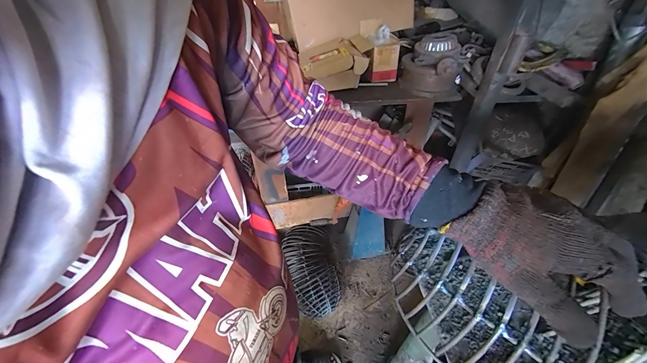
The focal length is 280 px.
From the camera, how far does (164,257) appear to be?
202 mm

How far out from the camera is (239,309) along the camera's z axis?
23.0cm

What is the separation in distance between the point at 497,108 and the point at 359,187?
129.7cm

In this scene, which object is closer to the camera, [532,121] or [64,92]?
[64,92]

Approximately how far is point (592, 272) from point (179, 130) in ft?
1.080

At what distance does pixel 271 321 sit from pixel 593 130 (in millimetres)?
1064

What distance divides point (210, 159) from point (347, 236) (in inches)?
49.82

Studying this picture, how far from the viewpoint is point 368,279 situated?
131.8cm

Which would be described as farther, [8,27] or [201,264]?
[201,264]

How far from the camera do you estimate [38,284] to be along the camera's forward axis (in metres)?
0.108

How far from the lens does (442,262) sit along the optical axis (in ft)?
1.252

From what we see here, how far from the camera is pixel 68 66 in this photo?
0.119m

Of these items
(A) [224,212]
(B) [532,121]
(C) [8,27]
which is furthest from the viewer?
(B) [532,121]

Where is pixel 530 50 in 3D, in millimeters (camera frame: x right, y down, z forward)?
(817, -515, 1091)

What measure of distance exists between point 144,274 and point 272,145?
168 mm

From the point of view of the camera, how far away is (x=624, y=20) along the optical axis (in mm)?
798

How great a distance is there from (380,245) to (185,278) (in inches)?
48.65

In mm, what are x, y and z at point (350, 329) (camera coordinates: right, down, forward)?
(112, 618, 1152)

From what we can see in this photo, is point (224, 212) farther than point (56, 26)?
Yes

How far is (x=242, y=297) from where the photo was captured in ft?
0.776

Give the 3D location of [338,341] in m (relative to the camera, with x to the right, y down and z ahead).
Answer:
(0.062, 0.651, 1.124)

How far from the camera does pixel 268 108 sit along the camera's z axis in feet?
0.883

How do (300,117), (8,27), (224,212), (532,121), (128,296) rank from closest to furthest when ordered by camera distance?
(8,27) → (128,296) → (224,212) → (300,117) → (532,121)
